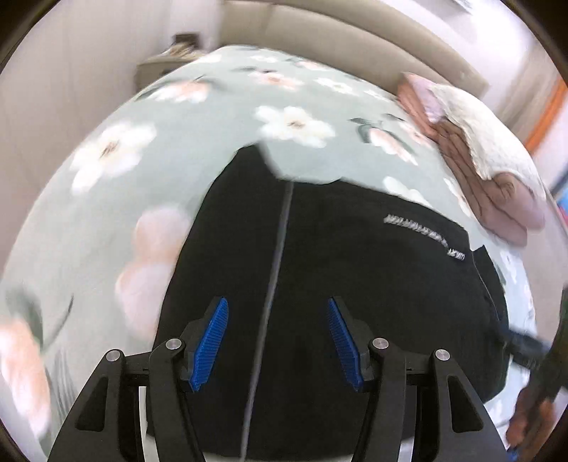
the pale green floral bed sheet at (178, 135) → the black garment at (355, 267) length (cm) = 38.2
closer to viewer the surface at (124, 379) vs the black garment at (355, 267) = surface at (124, 379)
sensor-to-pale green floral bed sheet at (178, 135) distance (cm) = 35.1
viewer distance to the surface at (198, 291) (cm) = 17.7
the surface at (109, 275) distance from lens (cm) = 20.2
